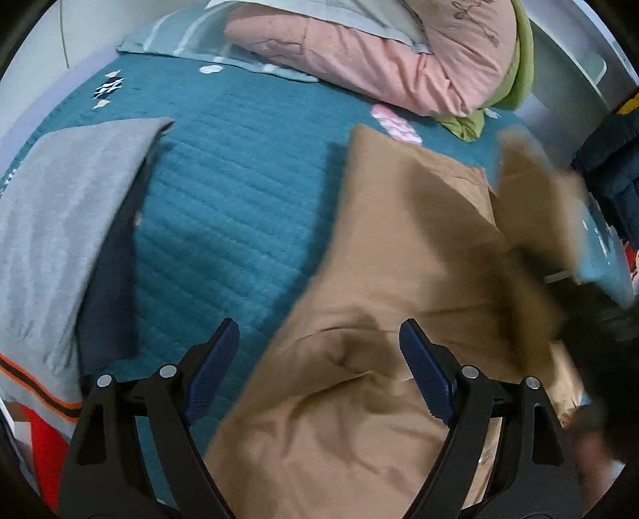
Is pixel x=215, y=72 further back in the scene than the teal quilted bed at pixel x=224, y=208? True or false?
true
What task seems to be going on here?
It looks like the tan garment is being folded or straightened on the bed.
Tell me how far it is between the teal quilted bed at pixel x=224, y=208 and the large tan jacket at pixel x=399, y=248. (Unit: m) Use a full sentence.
The 3D distance between the teal quilted bed at pixel x=224, y=208 and the large tan jacket at pixel x=399, y=248 comes to 0.144 m.
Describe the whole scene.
A tan garment is spread on a teal quilted surface, with black gripper jaws in front of it and a blurry dark shape at the right. A gray garment with an orange and black stripe lies on the left, next to something dark and something red. Pink, light blue and green bedding is piled at the top.
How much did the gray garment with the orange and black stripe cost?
The photo doesn't show what the gray garment cost, so I can't tell.
